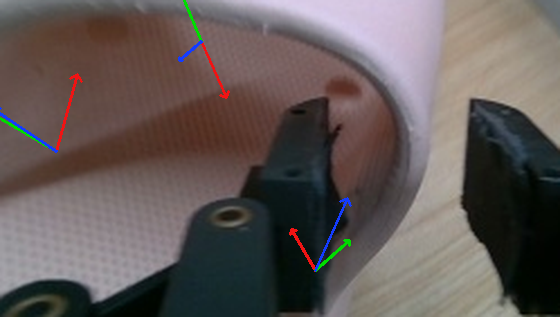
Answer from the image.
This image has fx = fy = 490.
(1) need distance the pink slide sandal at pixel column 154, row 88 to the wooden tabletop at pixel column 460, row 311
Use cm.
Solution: 10.9 centimeters
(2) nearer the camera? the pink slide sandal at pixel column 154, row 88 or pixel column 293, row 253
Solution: Pixel column 293, row 253
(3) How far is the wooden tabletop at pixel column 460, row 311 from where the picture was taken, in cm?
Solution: 14.0 centimeters
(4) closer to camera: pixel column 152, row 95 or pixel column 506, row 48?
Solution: Pixel column 152, row 95
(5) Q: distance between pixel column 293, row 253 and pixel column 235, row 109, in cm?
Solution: 7.8 centimeters
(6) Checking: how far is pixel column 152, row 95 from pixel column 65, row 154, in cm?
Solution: 2.7 centimeters
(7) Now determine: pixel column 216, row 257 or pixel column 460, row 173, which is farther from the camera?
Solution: Pixel column 460, row 173
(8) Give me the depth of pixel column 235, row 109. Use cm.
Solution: 14.7 centimeters
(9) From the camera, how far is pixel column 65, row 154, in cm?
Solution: 12.6 centimeters
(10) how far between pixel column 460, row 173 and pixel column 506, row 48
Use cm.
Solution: 6.0 centimeters
